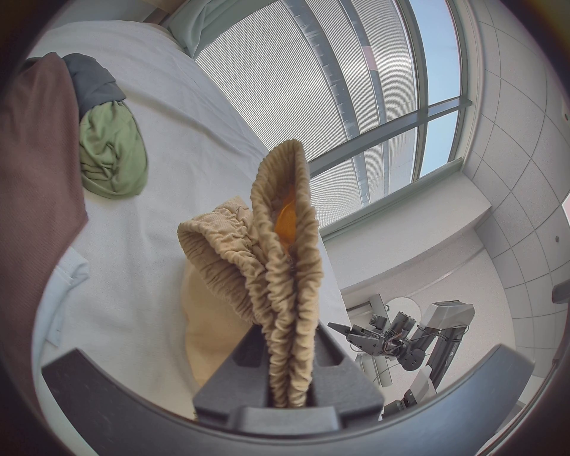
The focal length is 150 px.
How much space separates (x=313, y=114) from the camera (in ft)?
3.378

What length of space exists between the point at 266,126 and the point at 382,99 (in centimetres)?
108.1

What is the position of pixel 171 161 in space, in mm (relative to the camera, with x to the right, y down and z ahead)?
(-198, -116, 217)

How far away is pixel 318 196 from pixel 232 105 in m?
1.240

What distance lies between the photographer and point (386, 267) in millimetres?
1735

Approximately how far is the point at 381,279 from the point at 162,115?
8.953ft

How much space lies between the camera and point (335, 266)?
6.642 ft

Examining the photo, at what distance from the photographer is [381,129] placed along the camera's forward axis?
1.172 m

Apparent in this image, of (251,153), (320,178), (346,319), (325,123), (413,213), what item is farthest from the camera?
(413,213)

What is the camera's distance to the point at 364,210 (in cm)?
194.7

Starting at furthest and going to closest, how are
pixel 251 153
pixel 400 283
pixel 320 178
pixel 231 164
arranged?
pixel 400 283 > pixel 320 178 > pixel 251 153 > pixel 231 164

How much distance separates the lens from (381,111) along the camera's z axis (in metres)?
1.070

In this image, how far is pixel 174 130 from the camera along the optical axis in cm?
24.2

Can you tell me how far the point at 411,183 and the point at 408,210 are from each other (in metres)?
0.400

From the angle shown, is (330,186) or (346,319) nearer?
(346,319)

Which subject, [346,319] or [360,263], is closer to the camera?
[346,319]

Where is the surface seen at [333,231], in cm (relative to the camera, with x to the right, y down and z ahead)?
(68.9, 4.4, 211.4)

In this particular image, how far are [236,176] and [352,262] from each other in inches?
77.09

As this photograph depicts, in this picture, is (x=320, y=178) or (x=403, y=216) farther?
(x=403, y=216)

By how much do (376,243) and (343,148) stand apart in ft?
4.283

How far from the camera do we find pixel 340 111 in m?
1.041

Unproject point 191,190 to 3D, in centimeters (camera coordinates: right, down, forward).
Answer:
(-16.6, -6.7, 24.1)

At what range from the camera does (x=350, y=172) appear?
4.933 ft
